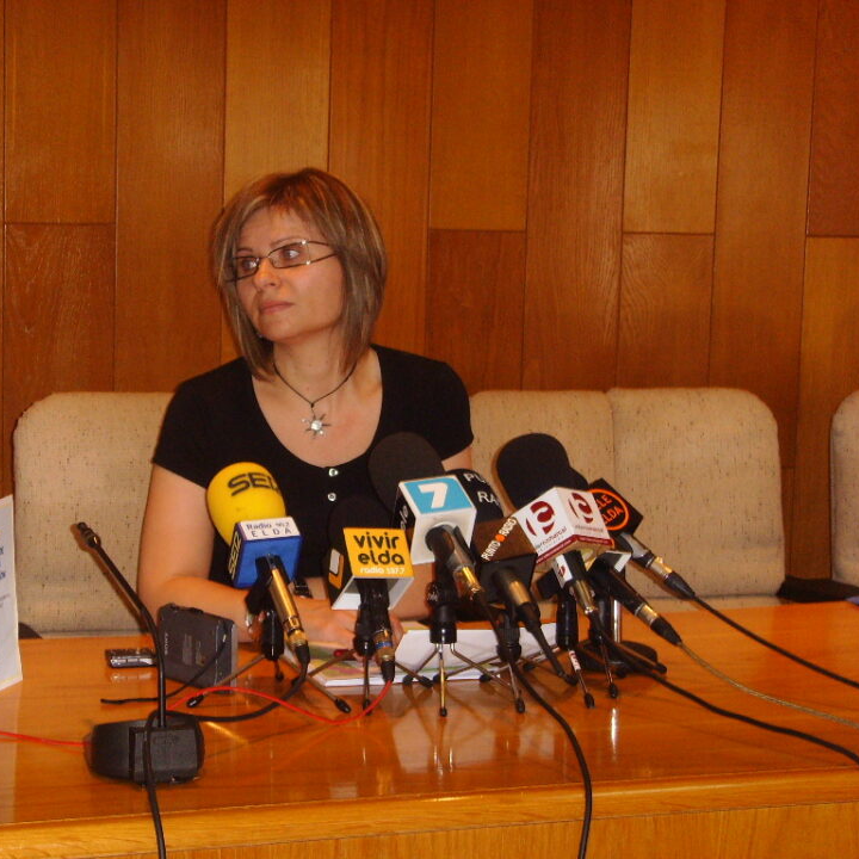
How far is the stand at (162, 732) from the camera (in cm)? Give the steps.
Edge pixels: (86, 524), (102, 778)
Actual size ≈ 24.9 cm
Size in pixels = √((102 − 86)² + (778 − 524)²) = 255 px
Focal length ≈ 1980 px
Distance from the camera = focal length × actual size ÷ size in pixels = 1980 × 24.9 ÷ 255 = 193.3 cm
